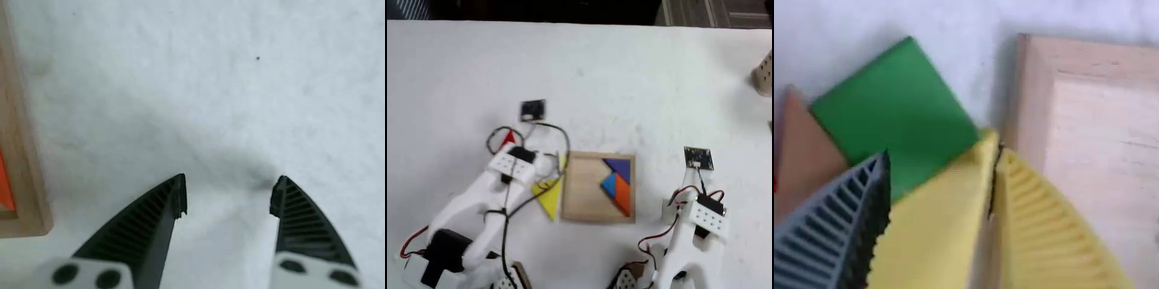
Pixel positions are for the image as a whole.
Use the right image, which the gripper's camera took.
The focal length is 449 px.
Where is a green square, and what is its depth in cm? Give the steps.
Position in the image: (898, 111)
Edges: (859, 70), (933, 175)
Apparent span = √((933 − 859)² + (175 − 70)²) = 128 px
Real span ≈ 3.7 cm
Distance = focal length × real span / apparent span = 449 × 3.7 / 128 = 13.0 cm
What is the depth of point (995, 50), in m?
0.135
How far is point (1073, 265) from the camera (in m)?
0.087
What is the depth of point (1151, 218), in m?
0.147
